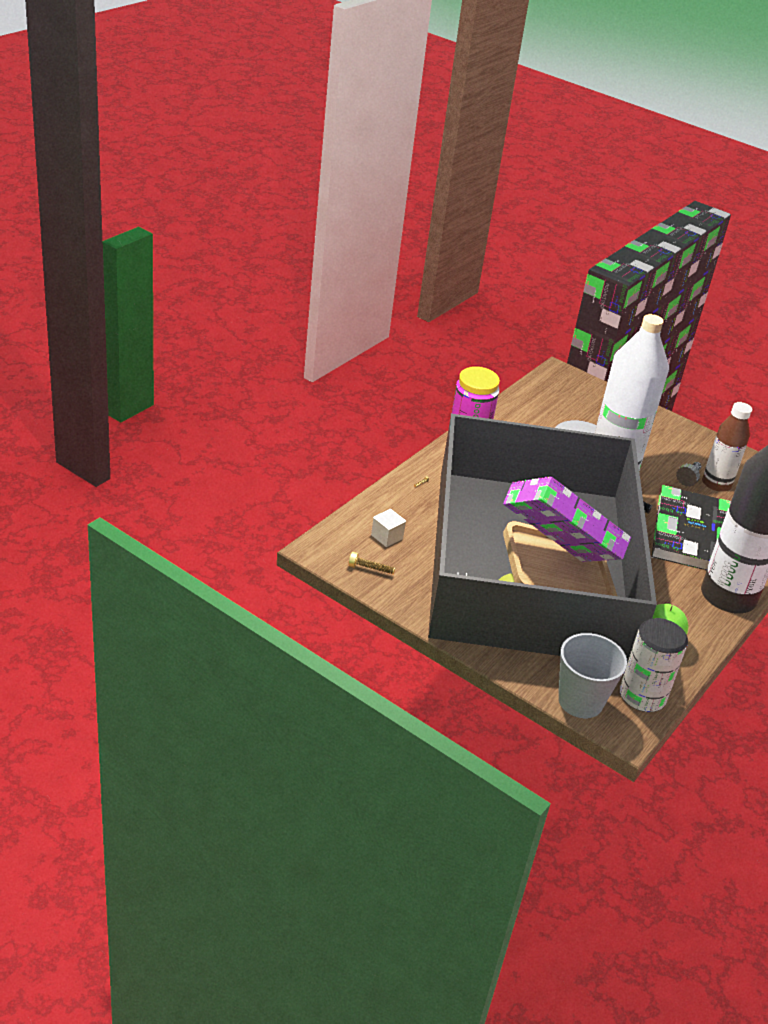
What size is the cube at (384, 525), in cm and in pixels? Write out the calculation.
Actual size ≈ 5.4 cm
Opposite edges: (374, 517), (401, 538)
Size in the image = √((401 - 374)² + (538 - 517)²) = 34 px
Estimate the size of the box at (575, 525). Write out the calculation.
Actual size ≈ 18.7 cm
Opposite edges: (515, 482), (620, 558)
Size in the image = √((620 - 515)² + (558 - 482)²) = 130 px
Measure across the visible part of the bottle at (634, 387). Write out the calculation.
Actual size ≈ 20.3 cm
Opposite edges: (620, 436), (655, 315)
Size in the image = √((655 - 620)² + (436 - 315)²) = 126 px
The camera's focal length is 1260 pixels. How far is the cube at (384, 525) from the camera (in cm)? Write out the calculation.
Distance from the camera = focal length · actual size / size in the image = 1260 · 5.4 / 34 = 200.1 cm
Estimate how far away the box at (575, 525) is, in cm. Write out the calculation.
Distance from the camera = focal length · actual size / size in the image = 1260 · 18.7 / 130 = 181.2 cm
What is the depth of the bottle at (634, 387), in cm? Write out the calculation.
Distance from the camera = focal length · actual size / size in the image = 1260 · 20.3 / 126 = 203.0 cm
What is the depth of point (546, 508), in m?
1.753
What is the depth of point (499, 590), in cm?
172.4
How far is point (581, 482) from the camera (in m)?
2.085
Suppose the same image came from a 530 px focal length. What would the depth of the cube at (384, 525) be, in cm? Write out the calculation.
Distance from the camera = focal length · actual size / size in the image = 530 · 5.4 / 34 = 84.2 cm
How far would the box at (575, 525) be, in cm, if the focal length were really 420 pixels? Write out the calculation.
Distance from the camera = focal length · actual size / size in the image = 420 · 18.7 / 130 = 60.4 cm
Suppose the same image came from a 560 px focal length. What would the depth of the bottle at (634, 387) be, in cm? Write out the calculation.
Distance from the camera = focal length · actual size / size in the image = 560 · 20.3 / 126 = 90.2 cm
